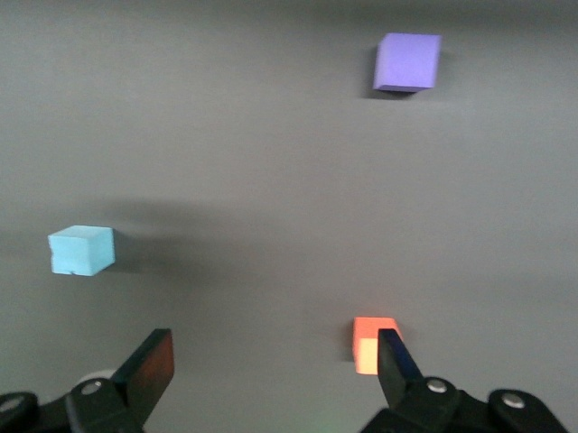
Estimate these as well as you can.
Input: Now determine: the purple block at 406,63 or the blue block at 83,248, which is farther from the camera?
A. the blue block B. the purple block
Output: A
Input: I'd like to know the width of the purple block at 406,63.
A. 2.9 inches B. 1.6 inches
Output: A
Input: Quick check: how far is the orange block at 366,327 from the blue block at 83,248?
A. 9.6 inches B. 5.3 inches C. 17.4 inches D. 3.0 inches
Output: C
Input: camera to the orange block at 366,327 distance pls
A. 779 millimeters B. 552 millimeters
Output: B
